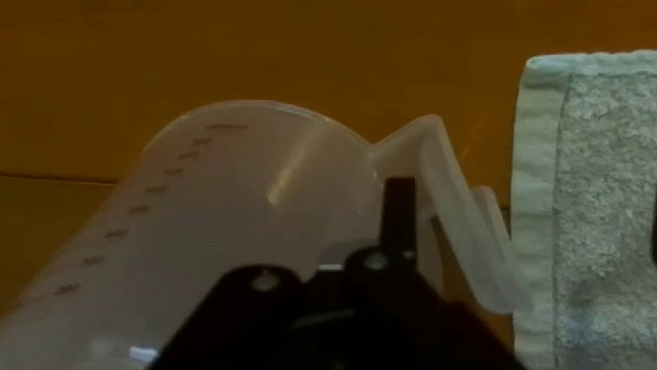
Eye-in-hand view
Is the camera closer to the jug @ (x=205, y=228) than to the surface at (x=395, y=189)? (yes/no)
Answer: No
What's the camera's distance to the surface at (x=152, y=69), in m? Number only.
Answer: 0.251
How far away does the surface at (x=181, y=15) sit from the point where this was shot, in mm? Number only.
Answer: 240
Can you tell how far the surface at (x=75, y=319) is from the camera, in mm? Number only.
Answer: 153
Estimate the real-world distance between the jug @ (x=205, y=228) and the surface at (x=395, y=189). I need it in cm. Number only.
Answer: 5.5
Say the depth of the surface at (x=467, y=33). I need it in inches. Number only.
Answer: 8.5
